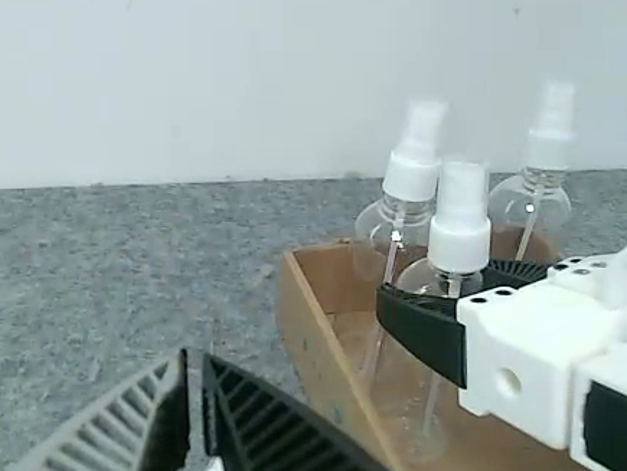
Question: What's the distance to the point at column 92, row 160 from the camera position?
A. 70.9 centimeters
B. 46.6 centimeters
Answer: B

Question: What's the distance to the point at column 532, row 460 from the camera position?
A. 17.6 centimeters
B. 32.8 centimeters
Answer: B

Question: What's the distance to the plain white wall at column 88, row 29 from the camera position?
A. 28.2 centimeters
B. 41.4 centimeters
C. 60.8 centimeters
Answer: B

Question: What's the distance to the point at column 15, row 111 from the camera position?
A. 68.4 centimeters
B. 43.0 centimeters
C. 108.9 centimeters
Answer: B

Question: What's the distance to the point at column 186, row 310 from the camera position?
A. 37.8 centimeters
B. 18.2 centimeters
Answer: A

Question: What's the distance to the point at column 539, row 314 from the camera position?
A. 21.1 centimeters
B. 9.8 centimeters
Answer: A

